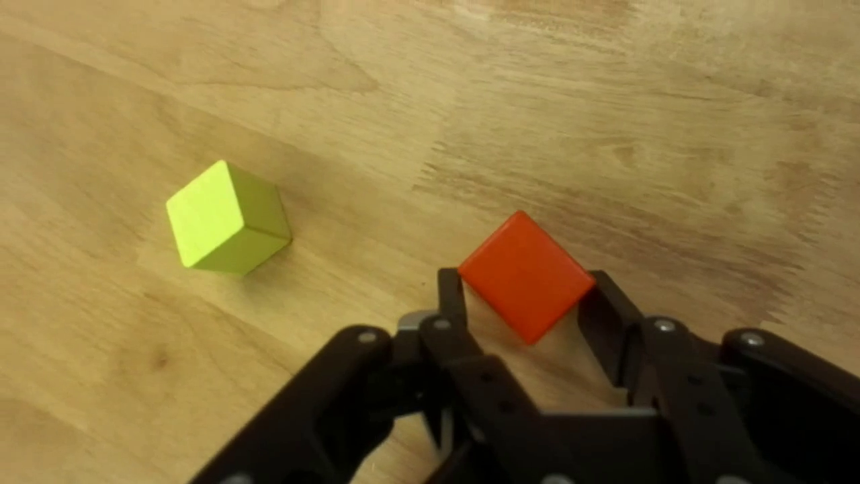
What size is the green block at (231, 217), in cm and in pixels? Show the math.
Actual size ≈ 4.7 cm
Edges: (179, 254), (275, 187)
Size in the image = sqrt((275 - 179)^2 + (254 - 187)^2) = 117 px
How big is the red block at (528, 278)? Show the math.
Actual size ≈ 3.2 cm
Edges: (488, 238), (563, 314)
Size in the image = sqrt((563 - 488)^2 + (314 - 238)^2) = 107 px
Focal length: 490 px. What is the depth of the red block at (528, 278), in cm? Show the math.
Depth = focal length * actual size / size in the image = 490 * 3.2 / 107 = 14.7 cm
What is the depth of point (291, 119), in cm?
21.7
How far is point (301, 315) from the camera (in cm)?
20.2
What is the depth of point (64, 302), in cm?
23.2
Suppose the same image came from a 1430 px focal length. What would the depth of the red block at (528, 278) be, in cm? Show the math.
Depth = focal length * actual size / size in the image = 1430 * 3.2 / 107 = 42.8 cm
